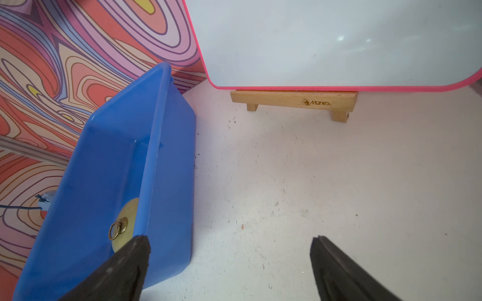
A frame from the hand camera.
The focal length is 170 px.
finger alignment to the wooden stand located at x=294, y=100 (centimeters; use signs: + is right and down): (+9, -4)
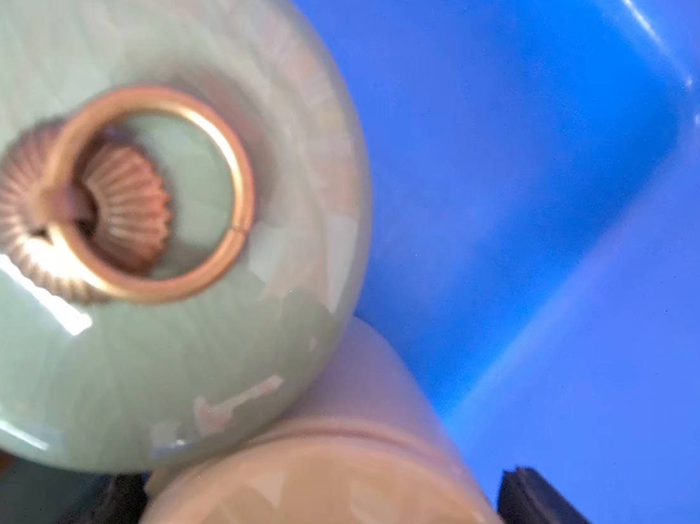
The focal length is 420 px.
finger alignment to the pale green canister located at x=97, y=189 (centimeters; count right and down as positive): (-3, -7)
